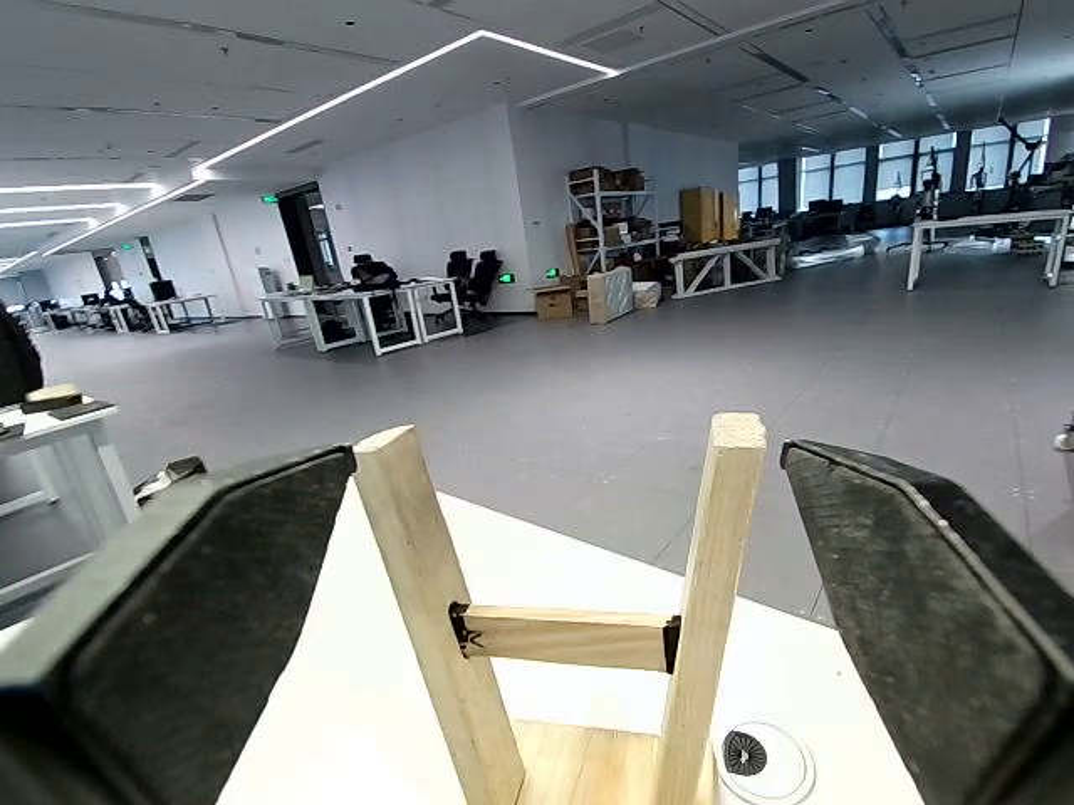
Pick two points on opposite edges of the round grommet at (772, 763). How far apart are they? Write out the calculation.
True size ~ 5.0 cm
Edge pixels: (719, 763), (814, 763)
Size in pixels = 814 - 719 = 95 px
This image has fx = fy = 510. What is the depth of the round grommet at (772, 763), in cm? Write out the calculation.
Depth = focal length * true size / size in pixels = 510 * 5.0 / 95 = 26.8 cm
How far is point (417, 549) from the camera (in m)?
0.178
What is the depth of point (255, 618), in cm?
6.8
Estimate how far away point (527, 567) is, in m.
0.470
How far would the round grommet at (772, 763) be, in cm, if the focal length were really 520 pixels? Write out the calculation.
Depth = focal length * true size / size in pixels = 520 * 5.0 / 95 = 27.4 cm
